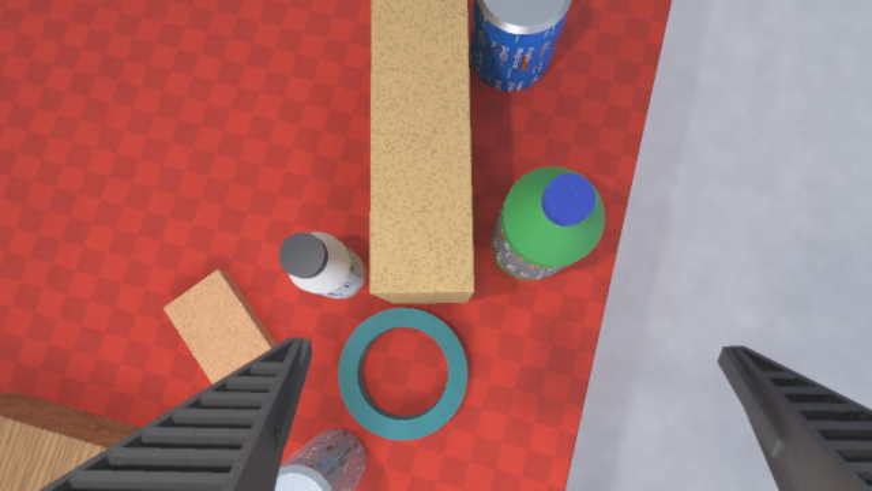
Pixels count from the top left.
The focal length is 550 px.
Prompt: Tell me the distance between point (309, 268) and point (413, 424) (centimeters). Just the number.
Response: 17.2

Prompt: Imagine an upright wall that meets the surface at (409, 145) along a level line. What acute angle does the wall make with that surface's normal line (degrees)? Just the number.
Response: 0

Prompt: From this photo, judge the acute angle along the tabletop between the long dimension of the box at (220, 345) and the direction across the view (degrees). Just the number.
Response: 54

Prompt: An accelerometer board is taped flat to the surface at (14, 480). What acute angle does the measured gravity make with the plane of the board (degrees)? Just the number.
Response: 90

